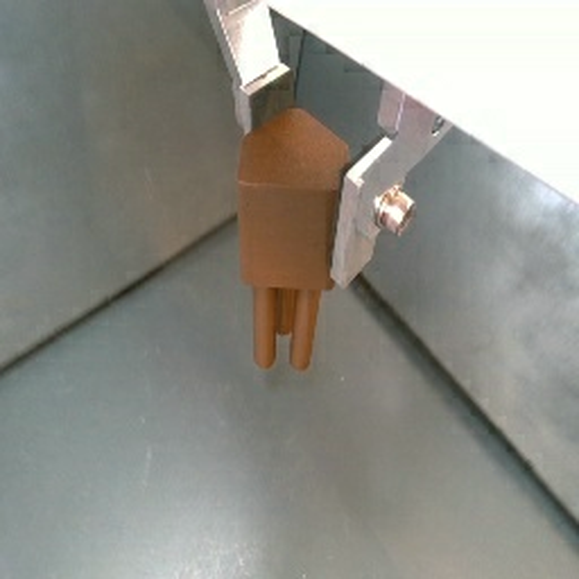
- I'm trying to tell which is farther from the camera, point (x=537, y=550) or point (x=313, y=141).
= point (x=537, y=550)
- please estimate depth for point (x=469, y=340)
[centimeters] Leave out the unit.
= 23.0
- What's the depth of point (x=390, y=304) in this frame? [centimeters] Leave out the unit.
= 25.7
